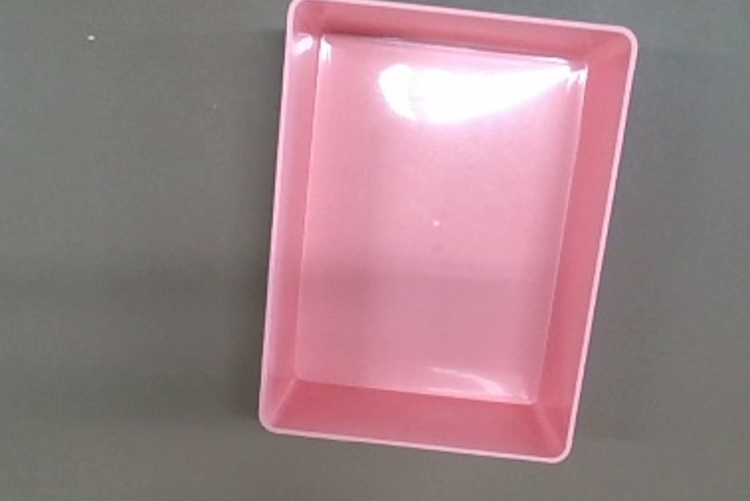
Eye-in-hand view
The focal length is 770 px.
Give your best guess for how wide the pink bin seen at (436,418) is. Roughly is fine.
245 millimetres or so.
